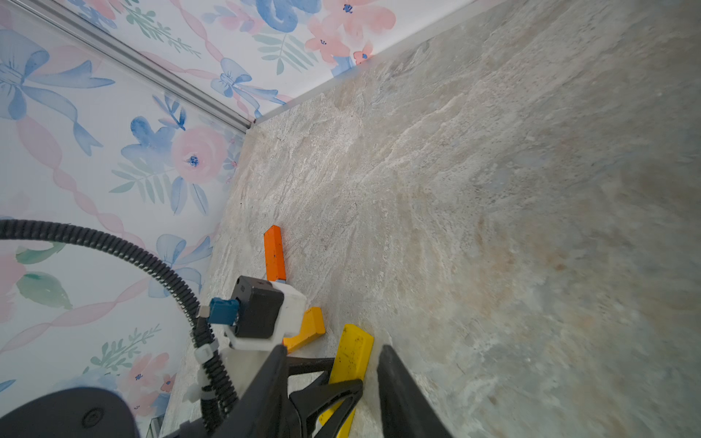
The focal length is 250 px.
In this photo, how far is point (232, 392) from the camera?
0.14 m

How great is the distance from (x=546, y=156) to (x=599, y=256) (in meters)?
0.07

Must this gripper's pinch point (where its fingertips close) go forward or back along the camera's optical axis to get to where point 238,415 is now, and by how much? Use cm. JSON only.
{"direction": "back", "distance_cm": 3.3}

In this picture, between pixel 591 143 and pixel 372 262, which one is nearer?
pixel 591 143

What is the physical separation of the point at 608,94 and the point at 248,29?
0.45 m

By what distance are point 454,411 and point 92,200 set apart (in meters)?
0.69

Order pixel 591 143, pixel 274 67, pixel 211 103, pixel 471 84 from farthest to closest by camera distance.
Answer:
pixel 211 103
pixel 274 67
pixel 471 84
pixel 591 143

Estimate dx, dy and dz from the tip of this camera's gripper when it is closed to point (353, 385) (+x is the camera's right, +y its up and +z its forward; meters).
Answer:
(0.016, -0.086, 0.121)

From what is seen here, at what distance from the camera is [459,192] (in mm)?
218

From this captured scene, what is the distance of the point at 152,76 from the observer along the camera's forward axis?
0.54m

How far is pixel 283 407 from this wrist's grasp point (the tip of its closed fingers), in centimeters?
2.4

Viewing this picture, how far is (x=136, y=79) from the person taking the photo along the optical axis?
541mm

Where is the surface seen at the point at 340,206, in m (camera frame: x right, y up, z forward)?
(0.007, 0.016, 0.320)

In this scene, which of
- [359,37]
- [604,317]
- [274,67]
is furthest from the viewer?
[274,67]

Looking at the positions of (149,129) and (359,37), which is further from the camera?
(149,129)

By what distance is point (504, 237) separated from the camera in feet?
0.61

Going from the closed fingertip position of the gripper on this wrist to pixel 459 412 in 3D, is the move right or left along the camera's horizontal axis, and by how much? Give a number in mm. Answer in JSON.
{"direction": "right", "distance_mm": 89}

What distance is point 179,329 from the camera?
609 mm

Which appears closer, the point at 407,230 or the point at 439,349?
the point at 439,349

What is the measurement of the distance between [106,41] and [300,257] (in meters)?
0.57

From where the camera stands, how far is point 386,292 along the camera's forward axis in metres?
0.24

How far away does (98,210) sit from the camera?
19.94 inches

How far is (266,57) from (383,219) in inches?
14.69

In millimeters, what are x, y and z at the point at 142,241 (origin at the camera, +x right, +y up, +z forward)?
(-437, -48, 557)

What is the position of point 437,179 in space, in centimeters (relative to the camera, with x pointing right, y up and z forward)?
(9.9, 3.5, 23.6)

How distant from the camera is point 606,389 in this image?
13.4 centimetres

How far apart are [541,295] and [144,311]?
0.71 metres
